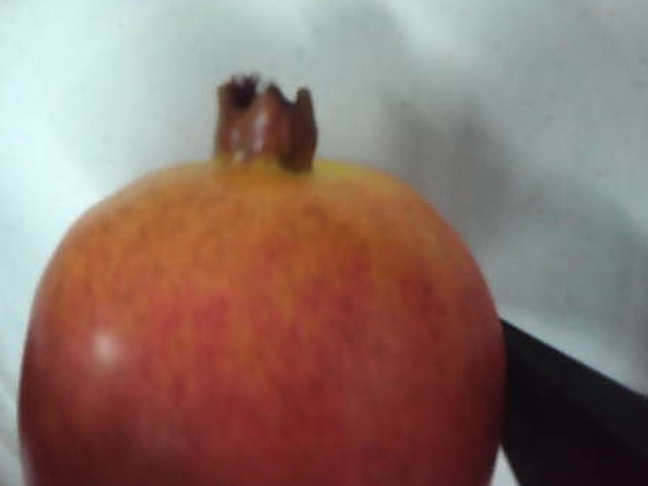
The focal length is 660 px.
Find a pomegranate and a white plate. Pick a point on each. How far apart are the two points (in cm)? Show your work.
Pomegranate: at (261, 339), depth ≈ 7.6 cm
White plate: at (43, 48), depth ≈ 14.7 cm
Difference across the image ≈ 6.5 cm
Depth difference = 14.7 - 7.6 = 7.1 cm
Straight-line distance = √(difference across the image² + depth difference²) = √(6.5² + 7.1²) = 9.6 cm
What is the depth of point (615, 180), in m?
0.120
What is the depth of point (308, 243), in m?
0.082
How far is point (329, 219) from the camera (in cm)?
8.6
